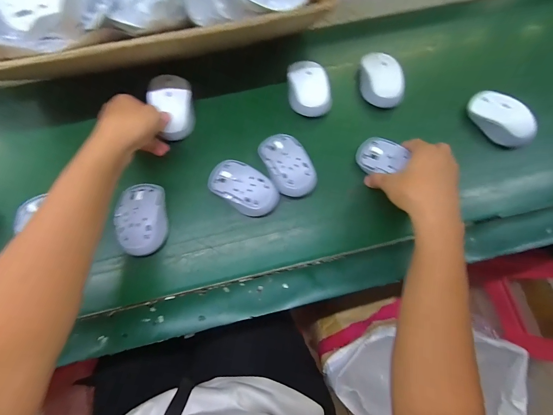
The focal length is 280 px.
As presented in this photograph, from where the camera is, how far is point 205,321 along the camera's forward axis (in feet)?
1.227

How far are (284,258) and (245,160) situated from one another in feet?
0.592

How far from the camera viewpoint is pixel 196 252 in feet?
1.320

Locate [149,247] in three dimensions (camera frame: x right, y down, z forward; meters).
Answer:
(-0.174, 0.055, 0.382)

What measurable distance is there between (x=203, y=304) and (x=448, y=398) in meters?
0.295

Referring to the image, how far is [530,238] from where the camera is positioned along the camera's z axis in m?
0.386

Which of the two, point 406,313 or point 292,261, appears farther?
point 292,261

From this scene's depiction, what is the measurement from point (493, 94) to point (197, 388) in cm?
64.8

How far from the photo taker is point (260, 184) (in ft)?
1.294

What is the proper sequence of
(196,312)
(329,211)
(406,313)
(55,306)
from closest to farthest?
(55,306), (406,313), (196,312), (329,211)

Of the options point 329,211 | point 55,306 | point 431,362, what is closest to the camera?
point 55,306

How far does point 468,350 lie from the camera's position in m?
0.291

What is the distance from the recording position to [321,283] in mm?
387

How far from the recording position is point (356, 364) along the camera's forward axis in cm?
64.1

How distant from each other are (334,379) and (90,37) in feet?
2.142

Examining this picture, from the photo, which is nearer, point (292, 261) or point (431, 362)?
point (431, 362)

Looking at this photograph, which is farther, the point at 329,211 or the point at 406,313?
the point at 329,211

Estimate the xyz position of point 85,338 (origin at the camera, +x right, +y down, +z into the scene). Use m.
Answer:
(-0.246, 0.168, 0.359)

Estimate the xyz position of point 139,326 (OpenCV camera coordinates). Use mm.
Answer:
(-181, 156, 368)

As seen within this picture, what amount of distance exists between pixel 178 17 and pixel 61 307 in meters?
0.349

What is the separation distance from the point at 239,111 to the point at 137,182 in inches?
7.91

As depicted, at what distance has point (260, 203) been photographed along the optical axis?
0.390m

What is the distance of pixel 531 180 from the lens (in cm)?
43.4
